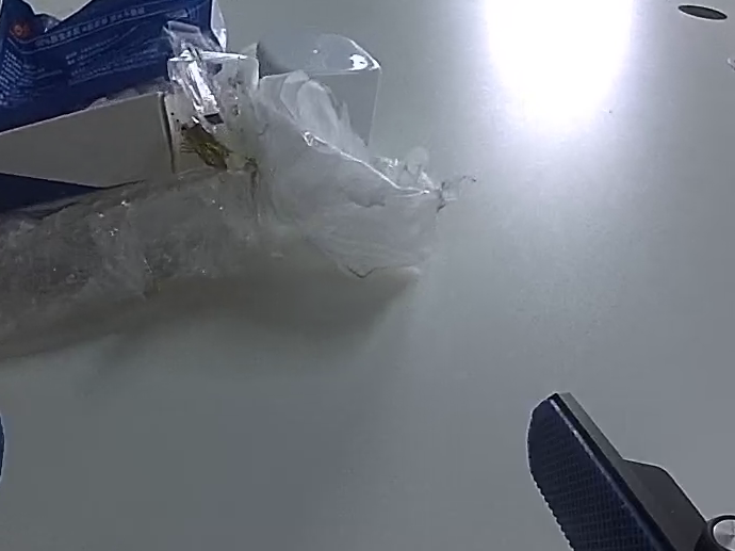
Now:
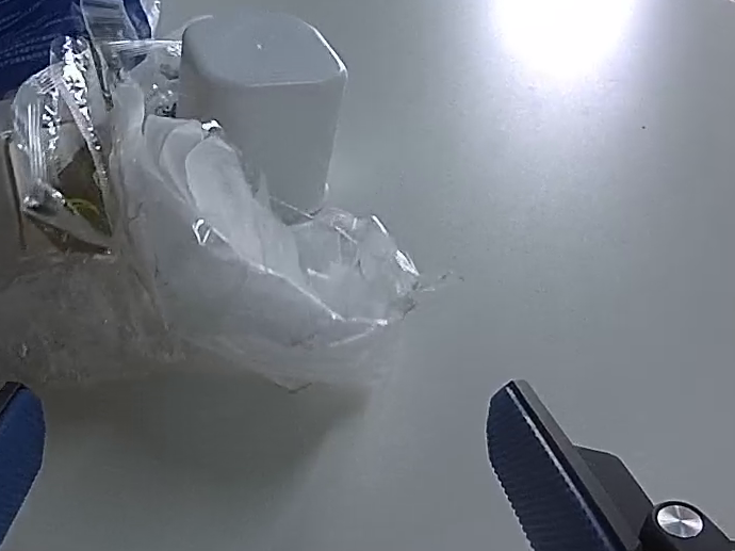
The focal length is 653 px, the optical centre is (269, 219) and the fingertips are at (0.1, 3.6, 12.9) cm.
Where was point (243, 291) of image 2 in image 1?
[336, 176]
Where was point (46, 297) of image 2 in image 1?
[188, 205]
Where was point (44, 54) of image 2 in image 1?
[145, 63]
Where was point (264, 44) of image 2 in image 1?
[318, 50]
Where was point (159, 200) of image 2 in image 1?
[279, 122]
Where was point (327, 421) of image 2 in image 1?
[388, 297]
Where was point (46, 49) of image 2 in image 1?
[148, 58]
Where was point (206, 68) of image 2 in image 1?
[281, 63]
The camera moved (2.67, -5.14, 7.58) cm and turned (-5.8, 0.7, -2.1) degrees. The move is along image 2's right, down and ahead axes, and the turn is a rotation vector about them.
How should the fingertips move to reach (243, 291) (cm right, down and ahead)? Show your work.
Match in image 1: (336, 176)
Lens distortion: small
Corrected for the turn = (336, 176) rotated by (5.8, -0.7, 2.1) degrees = (331, 111)
Disparity in y = 111 - 291 = -180 px
Pixels from centre = 111 - 219 = -108 px
Depth = (focal length · move down - pixels from centre · move ahead) / disparity = (653 · (-5.14) - (-108) · 7.58) / (-180) = (-3356.42 - (-818.64)) / (-180) = -2537.78 / (-180) = 14.1 cm
Right of the camera = (x - centre x) · depth / focal length = (243 - 269) · 14.1 / 653 = -0.6 cm
Down from the camera = (y - centre y) · depth / focal length = (291 - 219) · 14.1 / 653 = 1.6 cm
From the fingertips = (right, down, depth) - fingertips = (-0.6, 1.6, 14.1) - (0.1, 3.6, 12.9) = (-0.7, -2.0, 1.2) cm
Between the fingers? no
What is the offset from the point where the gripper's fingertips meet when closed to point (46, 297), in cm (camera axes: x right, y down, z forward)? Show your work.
Match in image 1: (188, 205)
Lens distortion: small
Corrected for the turn = (188, 205) rotated by (5.8, -0.7, 2.1) degrees = (181, 135)
Disparity in y = 135 - 297 = -162 px
Pixels from centre = 135 - 219 = -84 px
Depth = (focal length · move down - pixels from centre · move ahead) / disparity = (653 · (-5.14) - (-84) · 7.58) / (-162) = (-3356.42 - (-636.72)) / (-162) = -2719.7 / (-162) = 16.8 cm
Right of the camera ≈ -6.0 cm
Down from the camera ≈ 2.1 cm
From the fingertips = (right, down, depth) - fingertips = (-6.0, 2.1, 16.8) - (0.1, 3.6, 12.9) = (-6.1, -1.5, 3.9) cm
Between the fingers? no
